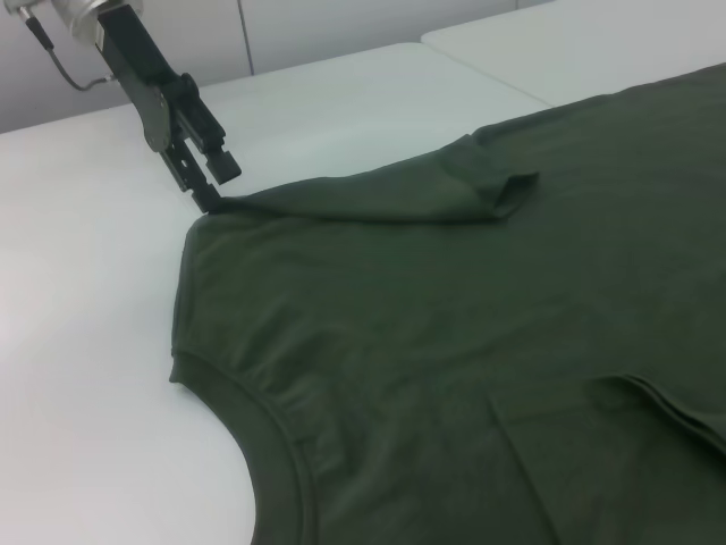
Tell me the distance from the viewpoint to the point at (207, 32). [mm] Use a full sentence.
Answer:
The point at (207, 32) sits 865 millimeters from the camera.
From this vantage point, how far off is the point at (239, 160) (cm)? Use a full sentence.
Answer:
Along the camera's viewing axis, the point at (239, 160) is 65.4 centimeters out.
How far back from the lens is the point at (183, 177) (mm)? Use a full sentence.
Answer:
The distance between the lens and the point at (183, 177) is 533 millimeters.
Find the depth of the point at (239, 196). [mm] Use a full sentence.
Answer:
In camera coordinates, the point at (239, 196) has a depth of 560 millimeters.
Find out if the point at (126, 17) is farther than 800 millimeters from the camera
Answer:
no
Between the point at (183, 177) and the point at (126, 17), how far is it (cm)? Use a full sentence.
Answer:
As the crow flies, the point at (126, 17) to the point at (183, 177) is 11.9 centimeters.
